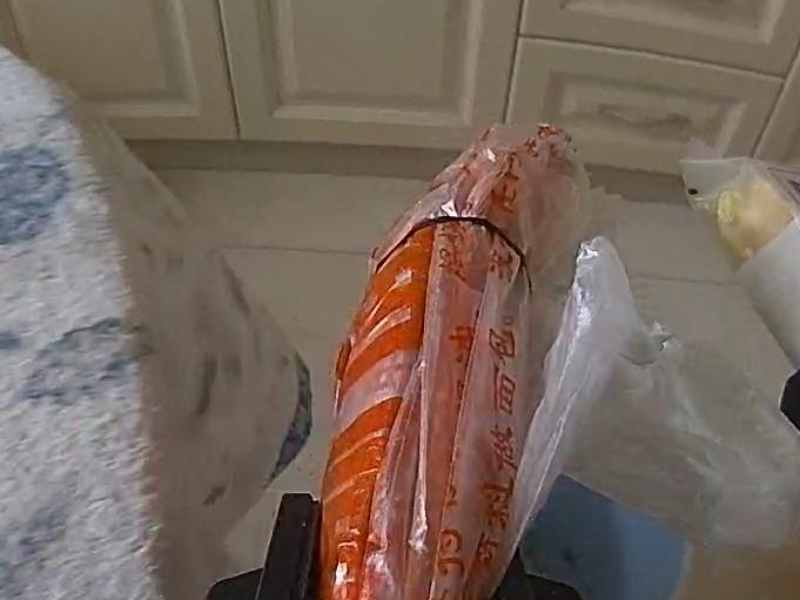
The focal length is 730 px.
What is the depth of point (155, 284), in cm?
16.7
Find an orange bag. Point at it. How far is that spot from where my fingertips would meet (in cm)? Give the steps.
Where the fingertips would meet: pixel (383, 529), depth ~ 13.1 cm
Orange bag: pixel (441, 359), depth ~ 11.3 cm
Ahead = object depth - fingertip depth = 11.3 - 13.1 = -1.8 cm
Right of the fingertips ~ 0.9 cm
Down from the fingertips ~ -3.1 cm
Distance = sqrt(ahead**2 + right**2 + down**2) = sqrt((-1.8)**2 + 0.9**2 + (-3.1)**2) = 3.7 cm
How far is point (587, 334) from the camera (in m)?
0.113
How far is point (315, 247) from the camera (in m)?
1.033
